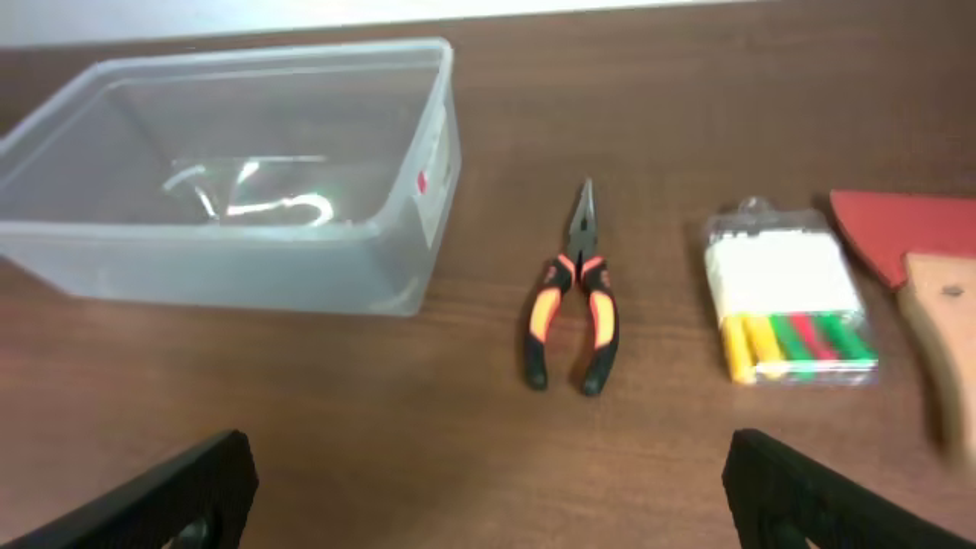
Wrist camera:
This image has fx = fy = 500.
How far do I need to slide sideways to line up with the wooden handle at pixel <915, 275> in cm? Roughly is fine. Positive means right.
25
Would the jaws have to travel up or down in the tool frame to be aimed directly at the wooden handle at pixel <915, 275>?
down
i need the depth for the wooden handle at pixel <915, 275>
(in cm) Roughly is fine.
28
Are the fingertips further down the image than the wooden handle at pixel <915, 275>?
yes
